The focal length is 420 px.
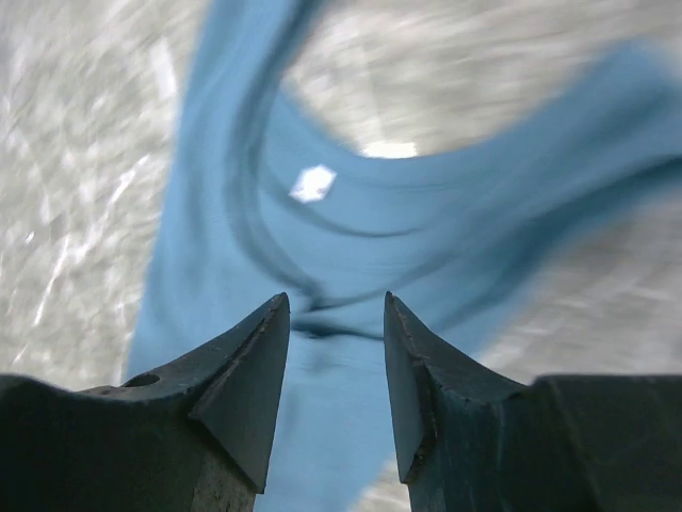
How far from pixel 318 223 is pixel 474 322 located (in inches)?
3.80

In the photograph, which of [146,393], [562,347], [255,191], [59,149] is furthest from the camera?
[59,149]

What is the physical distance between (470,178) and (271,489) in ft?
0.766

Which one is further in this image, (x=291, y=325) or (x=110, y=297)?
(x=110, y=297)

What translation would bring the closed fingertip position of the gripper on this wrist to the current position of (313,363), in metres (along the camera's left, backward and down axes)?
(0.015, -0.096, 0.046)

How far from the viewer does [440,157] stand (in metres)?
0.201

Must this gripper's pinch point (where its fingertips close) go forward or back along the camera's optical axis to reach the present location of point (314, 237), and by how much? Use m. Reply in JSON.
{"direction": "forward", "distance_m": 0.080}

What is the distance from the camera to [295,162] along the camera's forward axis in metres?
0.223

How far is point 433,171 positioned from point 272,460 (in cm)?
20.7

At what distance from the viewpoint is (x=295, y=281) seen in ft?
0.780

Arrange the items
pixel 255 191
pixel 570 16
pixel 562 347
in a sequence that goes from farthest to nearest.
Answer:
pixel 255 191 → pixel 562 347 → pixel 570 16

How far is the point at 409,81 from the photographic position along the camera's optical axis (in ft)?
0.650

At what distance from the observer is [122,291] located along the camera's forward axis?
278 mm

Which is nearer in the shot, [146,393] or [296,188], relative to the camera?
[146,393]

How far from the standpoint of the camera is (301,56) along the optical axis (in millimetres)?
211

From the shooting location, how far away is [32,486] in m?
0.036

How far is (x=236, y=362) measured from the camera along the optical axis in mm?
87

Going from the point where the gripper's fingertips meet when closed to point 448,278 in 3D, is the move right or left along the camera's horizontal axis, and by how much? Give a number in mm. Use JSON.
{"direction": "right", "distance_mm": 55}

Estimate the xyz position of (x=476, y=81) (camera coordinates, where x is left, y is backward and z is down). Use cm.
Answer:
(-5.8, -19.0, -7.8)

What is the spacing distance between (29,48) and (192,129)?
12.6 centimetres

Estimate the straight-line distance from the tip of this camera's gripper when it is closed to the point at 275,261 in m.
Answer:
0.098

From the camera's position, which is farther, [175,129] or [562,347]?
[175,129]

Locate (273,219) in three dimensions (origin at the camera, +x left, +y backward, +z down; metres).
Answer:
(0.042, -0.234, -0.019)

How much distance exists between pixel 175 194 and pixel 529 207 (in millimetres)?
196

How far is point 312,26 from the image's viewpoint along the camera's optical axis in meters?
0.206

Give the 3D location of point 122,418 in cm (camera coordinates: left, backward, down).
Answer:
(2.5, -4.6, 1.8)

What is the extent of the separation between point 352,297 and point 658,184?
151 millimetres
